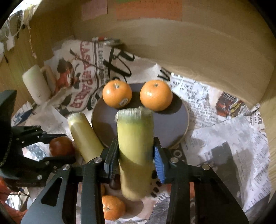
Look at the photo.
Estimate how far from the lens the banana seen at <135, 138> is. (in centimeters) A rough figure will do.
In camera coordinates, the banana seen at <135, 138> has a depth of 9 centimeters.

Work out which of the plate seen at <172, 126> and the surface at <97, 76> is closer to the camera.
Weighing the plate seen at <172, 126> against the surface at <97, 76> for camera distance, the nearer is the plate seen at <172, 126>.

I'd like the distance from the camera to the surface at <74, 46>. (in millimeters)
Relative to the camera, the surface at <74, 46> sits at a depth of 234 millimeters.

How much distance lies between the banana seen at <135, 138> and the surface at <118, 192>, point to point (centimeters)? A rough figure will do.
The distance separating the banana seen at <135, 138> and the surface at <118, 192> is roughly 10 centimeters.

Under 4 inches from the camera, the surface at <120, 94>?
no

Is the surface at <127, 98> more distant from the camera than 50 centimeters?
no

